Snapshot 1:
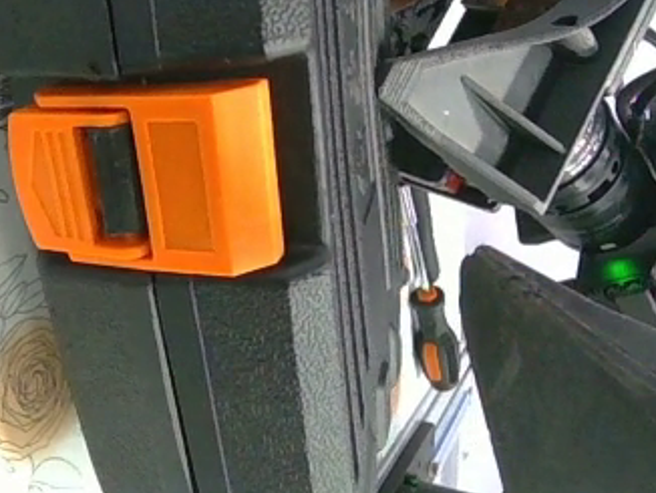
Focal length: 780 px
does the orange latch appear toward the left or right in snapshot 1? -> left
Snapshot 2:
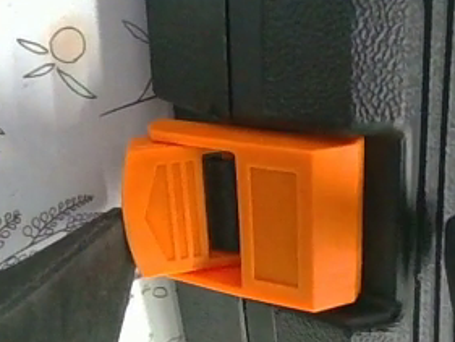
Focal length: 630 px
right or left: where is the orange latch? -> right
